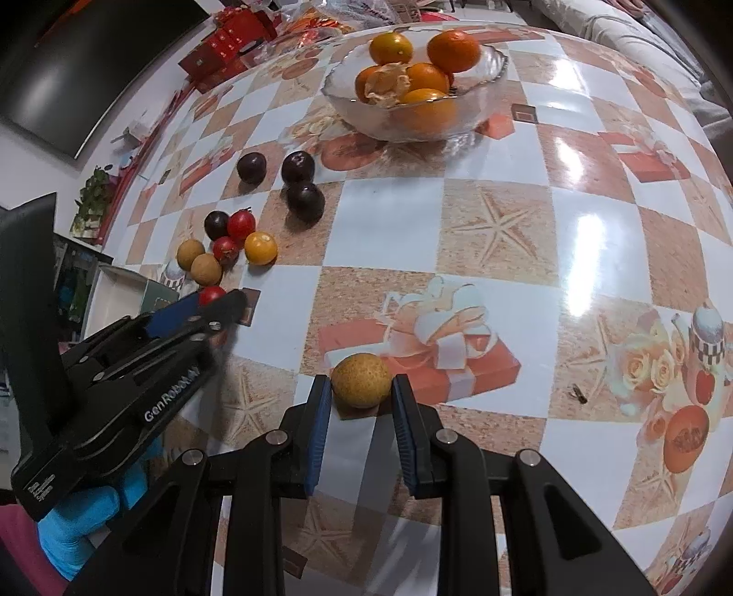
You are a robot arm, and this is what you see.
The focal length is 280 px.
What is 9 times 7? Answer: 63
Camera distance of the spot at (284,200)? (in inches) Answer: 7.6
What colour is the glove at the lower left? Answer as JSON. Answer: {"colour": "blue"}
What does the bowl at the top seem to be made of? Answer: Clear glass or plastic
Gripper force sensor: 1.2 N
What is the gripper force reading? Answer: 1.2 N
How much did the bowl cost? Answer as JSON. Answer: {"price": null, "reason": "can't tell from the photo"}
